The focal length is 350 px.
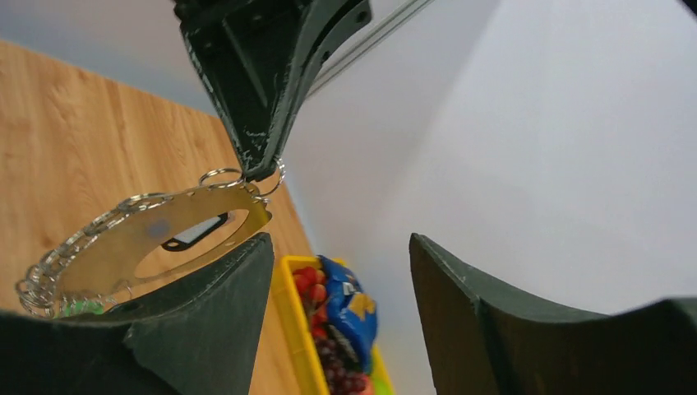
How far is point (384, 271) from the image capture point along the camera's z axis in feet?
2.877

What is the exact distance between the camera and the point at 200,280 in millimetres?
92

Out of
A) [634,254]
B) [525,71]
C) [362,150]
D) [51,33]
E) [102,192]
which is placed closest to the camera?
[102,192]

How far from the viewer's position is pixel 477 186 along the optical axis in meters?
0.800

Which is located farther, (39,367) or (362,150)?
(362,150)

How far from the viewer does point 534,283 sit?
72.7 cm

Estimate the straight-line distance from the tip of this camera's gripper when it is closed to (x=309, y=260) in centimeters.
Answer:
67.3

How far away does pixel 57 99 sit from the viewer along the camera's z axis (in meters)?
0.567

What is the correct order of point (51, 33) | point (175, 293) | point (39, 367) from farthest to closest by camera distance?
point (51, 33) > point (175, 293) > point (39, 367)

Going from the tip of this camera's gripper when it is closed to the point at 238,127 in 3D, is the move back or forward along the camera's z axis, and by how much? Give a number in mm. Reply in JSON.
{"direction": "forward", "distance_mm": 32}

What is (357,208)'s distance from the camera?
0.931 m

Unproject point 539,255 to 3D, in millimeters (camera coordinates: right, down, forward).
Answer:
(405, 125, 729)

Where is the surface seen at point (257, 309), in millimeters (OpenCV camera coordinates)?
(-27, 35, 108)

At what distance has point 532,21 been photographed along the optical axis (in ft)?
2.558

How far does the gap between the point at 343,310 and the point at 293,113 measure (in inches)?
24.74

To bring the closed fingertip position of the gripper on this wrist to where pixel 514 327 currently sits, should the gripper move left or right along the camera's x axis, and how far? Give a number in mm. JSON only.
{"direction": "right", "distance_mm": 31}

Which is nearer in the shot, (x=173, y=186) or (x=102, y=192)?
(x=102, y=192)

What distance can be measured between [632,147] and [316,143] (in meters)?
0.724

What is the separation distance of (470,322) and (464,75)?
868 mm

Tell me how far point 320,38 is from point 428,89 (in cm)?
74.0

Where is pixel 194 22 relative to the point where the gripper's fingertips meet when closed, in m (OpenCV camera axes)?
(-0.071, -0.106, 0.029)

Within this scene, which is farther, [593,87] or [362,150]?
[362,150]

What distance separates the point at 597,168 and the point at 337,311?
600 mm

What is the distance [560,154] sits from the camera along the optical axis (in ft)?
2.395

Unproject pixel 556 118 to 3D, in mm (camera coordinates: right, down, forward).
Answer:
(447, -162, 741)

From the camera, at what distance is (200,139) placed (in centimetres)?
80.9

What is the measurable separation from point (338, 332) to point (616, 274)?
21.91 inches
